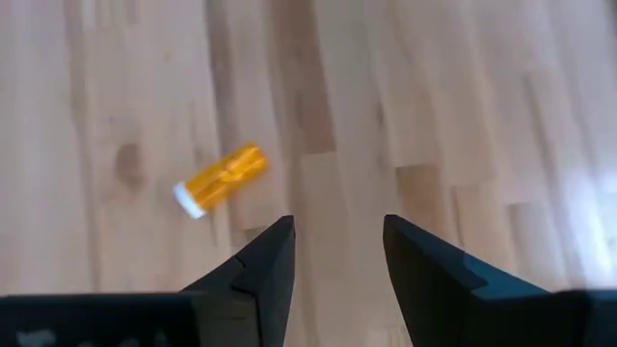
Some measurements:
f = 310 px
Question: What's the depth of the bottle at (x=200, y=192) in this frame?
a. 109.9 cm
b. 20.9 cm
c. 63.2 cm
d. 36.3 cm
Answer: b. 20.9 cm

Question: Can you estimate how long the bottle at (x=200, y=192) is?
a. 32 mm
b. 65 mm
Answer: b. 65 mm

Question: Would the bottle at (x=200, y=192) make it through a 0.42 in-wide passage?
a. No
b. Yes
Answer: a. No

